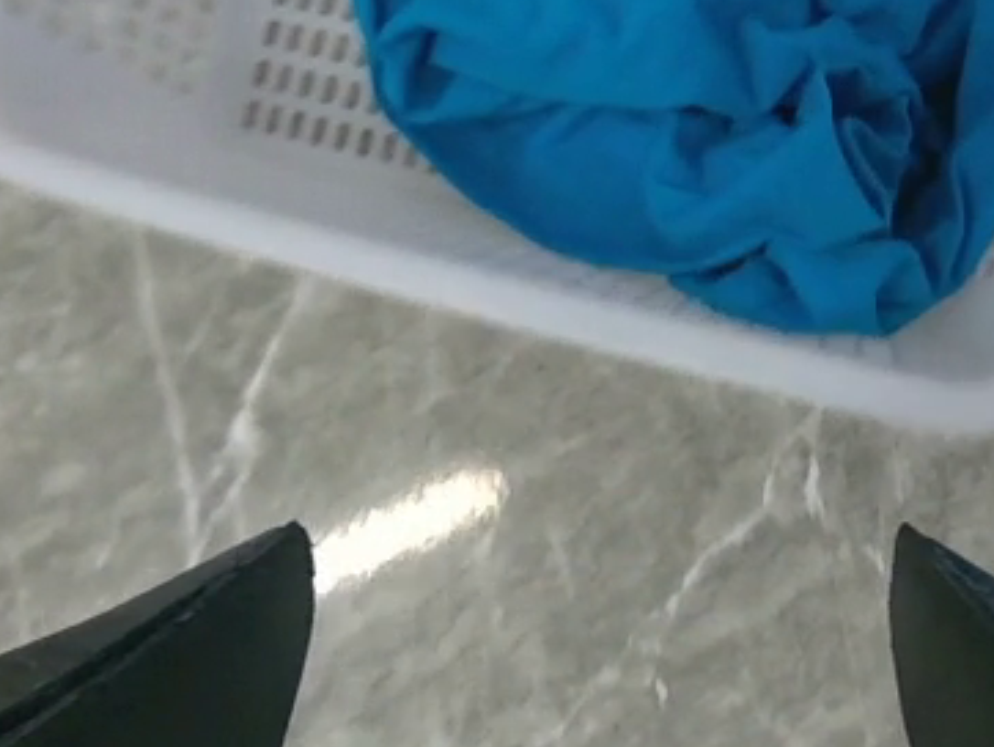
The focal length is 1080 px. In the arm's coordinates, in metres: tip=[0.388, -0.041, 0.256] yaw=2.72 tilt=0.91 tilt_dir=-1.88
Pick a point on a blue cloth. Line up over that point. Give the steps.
Blue cloth: pixel (737, 31)
Going straight down, the gripper lands at: (725, 493)
Gap right in the picture ~ 0.010 m
Gap up in the picture ~ 0.135 m
Picture right, in the arm's axes = (cos(yaw), sin(yaw)) = (cos(2.72), sin(2.72)) = (-0.912, 0.409)
Picture up, in the arm's axes = (-sin(yaw), cos(yaw)) = (-0.409, -0.912)
Move = gap right * picture right + gap up * picture up = 0.010 * (-0.912, 0.409) + 0.135 * (-0.409, -0.912) = (-0.064, -0.119) m
Goal = tip + move = (0.388, -0.041) + (-0.064, -0.119) = (0.324, -0.160) m
Length of the move = sqrt((-0.064)**2 + (-0.119)**2) = 0.135 m
Already lined up (within 0.02 m)? 0.135 >= 0.02, so no
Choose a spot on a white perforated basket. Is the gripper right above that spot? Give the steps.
White perforated basket: pixel (146, 50)
Going straight down, the gripper lands at: (725, 493)
Gap right in the picture ~ -0.196 m
Gap up in the picture ~ 0.153 m
Picture right, in the arm's axes = (cos(yaw), sin(yaw)) = (cos(2.72), sin(2.72)) = (-0.912, 0.409)
Picture up, in the arm's axes = (-sin(yaw), cos(yaw)) = (-0.409, -0.912)
Move = gap right * picture right + gap up * picture up = -0.196 * (-0.912, 0.409) + 0.153 * (-0.409, -0.912) = (0.116, -0.220) m
Goal = tip + move = (0.388, -0.041) + (0.116, -0.220) = (0.504, -0.261) m
Length of the move = sqrt(0.116**2 + (-0.220)**2) = 0.249 m
Lined up (within 0.02 m)? 0.249 >= 0.02, so no
